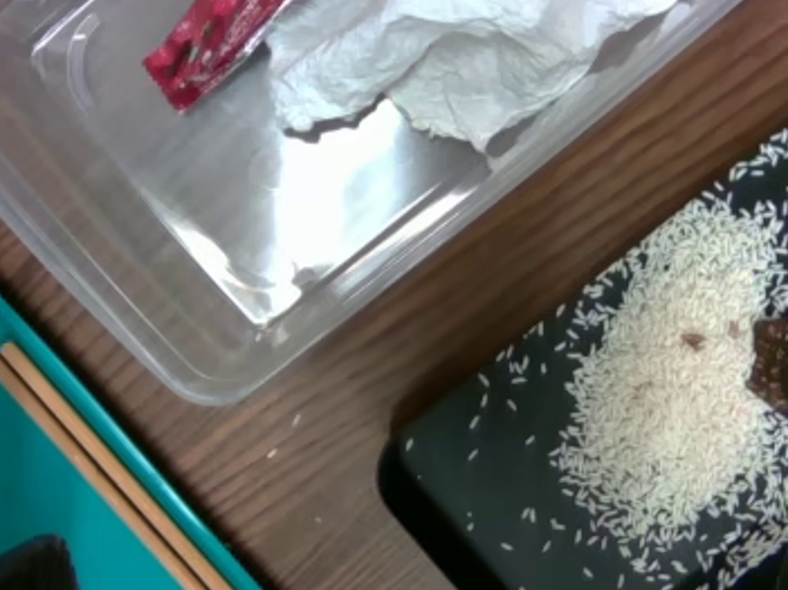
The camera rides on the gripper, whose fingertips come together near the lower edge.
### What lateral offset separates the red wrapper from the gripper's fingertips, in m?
left: 0.093 m

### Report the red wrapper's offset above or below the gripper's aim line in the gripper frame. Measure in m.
up: 0.042 m

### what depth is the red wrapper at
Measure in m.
around 0.298 m

